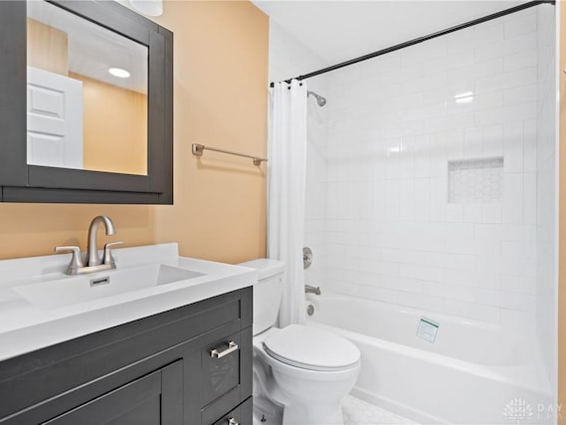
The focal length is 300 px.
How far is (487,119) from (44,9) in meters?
2.39

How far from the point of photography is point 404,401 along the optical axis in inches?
66.1

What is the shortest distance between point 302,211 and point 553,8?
160 cm

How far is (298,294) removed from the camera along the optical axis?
1920mm

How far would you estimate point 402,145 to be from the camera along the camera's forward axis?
238 centimetres

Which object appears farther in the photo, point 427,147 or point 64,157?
point 427,147

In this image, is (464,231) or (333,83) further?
(333,83)

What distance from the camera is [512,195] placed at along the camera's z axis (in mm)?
1937

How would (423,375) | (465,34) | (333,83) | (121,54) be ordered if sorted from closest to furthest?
1. (121,54)
2. (423,375)
3. (465,34)
4. (333,83)

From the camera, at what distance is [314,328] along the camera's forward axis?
1734 mm

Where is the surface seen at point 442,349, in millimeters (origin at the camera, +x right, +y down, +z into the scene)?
(1129, 971, 2106)

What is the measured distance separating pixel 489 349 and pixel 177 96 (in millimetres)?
2419

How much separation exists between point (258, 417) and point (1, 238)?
1.49 m

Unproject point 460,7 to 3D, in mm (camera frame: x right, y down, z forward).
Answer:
(1128, -1303, 1887)

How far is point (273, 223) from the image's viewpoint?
2012 millimetres

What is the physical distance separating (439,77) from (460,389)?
2035 millimetres

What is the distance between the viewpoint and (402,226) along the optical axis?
238 cm

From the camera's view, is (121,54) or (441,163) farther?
(441,163)

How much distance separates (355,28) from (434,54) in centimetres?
62

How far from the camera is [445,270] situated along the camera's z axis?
7.20 ft

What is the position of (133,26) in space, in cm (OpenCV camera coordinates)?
(-59, -74, 124)

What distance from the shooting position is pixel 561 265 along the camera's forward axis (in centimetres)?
105

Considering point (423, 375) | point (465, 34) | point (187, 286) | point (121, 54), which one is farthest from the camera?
point (465, 34)
